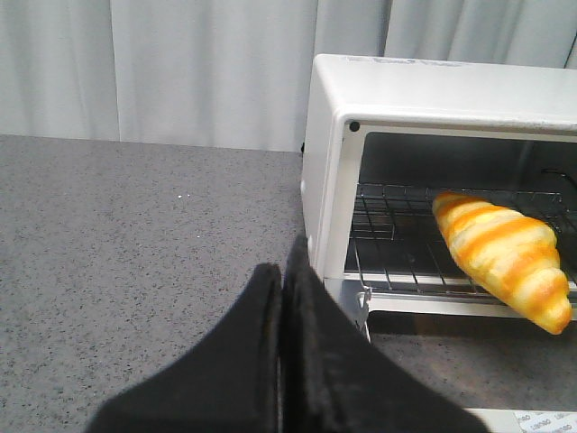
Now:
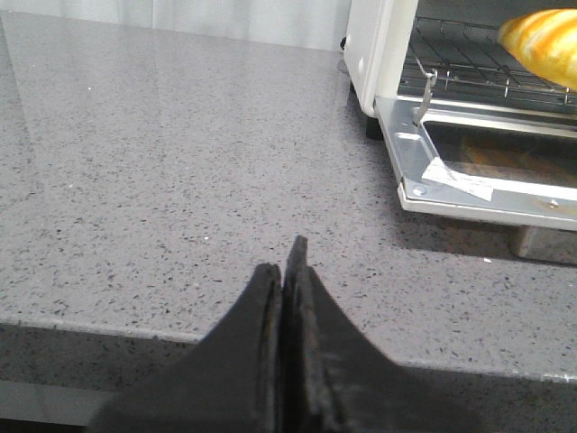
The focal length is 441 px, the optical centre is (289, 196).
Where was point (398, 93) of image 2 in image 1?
[345, 271]
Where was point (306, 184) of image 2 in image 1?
hidden
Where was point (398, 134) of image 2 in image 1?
hidden
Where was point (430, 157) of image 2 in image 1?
hidden
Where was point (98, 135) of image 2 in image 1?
[68, 347]
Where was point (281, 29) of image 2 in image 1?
[244, 135]
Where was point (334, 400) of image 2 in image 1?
on the gripper
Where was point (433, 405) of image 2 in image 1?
on the gripper
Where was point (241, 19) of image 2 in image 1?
[205, 128]
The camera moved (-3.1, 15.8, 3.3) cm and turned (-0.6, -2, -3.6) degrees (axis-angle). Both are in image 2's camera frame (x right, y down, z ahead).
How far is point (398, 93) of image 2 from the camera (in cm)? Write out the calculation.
Match in image 1: (345, 271)
Lens distortion: small
Corrected for the turn = (345, 271) rotated by (0.6, 2, 3.6) degrees = (356, 270)
Parallax in y = 270 - 93 = 177 px
Pixels from centre = 270 - 196 = 74 px
Depth = (focal length * move down - pixels from centre * move ahead) / parallax = (441 * 15.8 - 74 * 3.3) / 177 = (6967.8 - 244.2) / 177 = 6723.6 / 177 = 38.0 cm
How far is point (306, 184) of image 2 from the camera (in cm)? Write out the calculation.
Match in image 1: hidden, so can't triangulate
Estimated depth: about 31.0 cm
